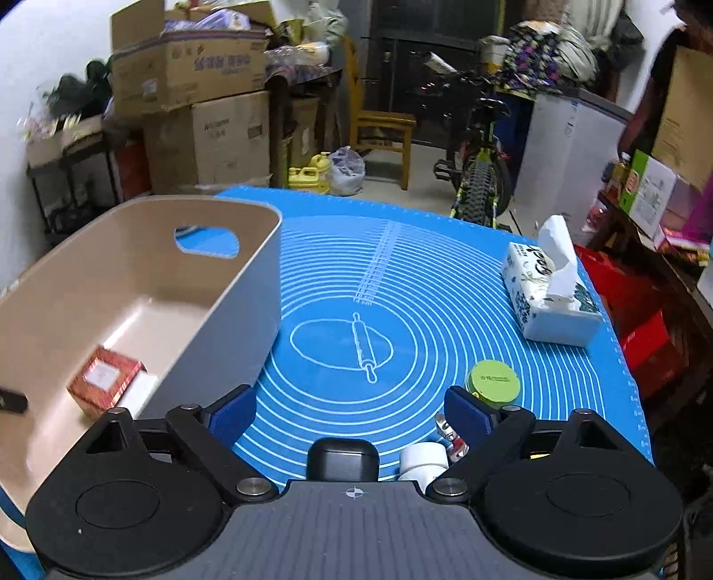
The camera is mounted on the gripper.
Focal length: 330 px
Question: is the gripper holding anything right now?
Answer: no, doesn't look like it

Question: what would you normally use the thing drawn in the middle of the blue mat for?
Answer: It's a rolling pin, used for rolling out dough.

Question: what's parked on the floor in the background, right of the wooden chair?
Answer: It's a bicycle, with its front tire facing the camera.

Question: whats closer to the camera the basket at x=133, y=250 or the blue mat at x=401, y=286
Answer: the basket

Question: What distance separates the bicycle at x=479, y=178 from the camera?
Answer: 0.739 m

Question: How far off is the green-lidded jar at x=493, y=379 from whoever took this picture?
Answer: 0.267 m

